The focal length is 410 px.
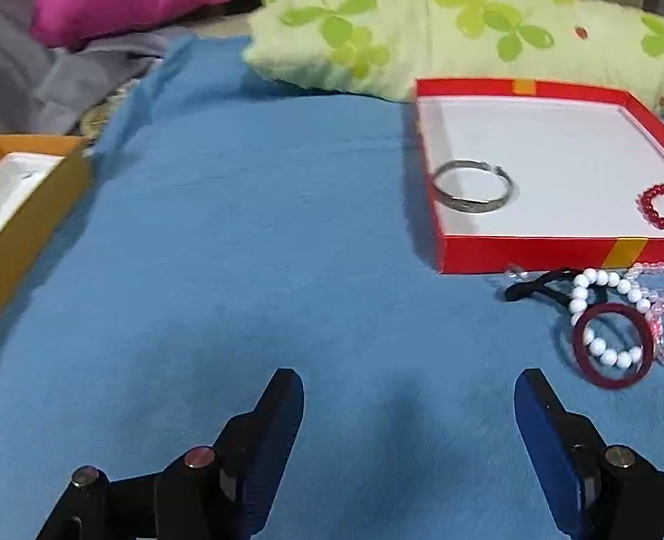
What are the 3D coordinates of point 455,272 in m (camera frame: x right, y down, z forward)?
(0.076, 0.001, 0.246)

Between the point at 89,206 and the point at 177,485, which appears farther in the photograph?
the point at 89,206

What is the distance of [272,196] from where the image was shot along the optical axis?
33.0 centimetres

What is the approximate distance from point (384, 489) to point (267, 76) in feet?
1.492

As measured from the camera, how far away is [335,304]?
0.242 m

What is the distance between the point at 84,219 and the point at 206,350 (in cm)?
24.0

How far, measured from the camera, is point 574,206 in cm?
27.3

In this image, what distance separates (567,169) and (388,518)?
30.6 cm

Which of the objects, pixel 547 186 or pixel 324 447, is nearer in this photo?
pixel 324 447

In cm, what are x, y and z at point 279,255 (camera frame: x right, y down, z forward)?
(-3.6, -1.0, 27.9)

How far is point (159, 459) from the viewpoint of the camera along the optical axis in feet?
0.628

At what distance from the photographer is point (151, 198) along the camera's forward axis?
359mm

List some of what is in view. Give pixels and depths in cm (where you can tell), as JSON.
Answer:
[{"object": "red tray", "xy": [590, 257], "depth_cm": 22.5}, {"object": "white bead bracelet", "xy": [606, 320]}, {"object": "silver bangle", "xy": [471, 186]}, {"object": "green flowered pillow", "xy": [473, 32], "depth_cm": 40.2}, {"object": "black band", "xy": [533, 284]}]

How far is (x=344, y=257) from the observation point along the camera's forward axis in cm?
26.9

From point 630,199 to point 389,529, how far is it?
12.02 inches

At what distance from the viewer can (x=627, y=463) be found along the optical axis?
60 mm

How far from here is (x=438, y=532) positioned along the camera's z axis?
151 mm

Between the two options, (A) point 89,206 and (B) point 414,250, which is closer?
(B) point 414,250
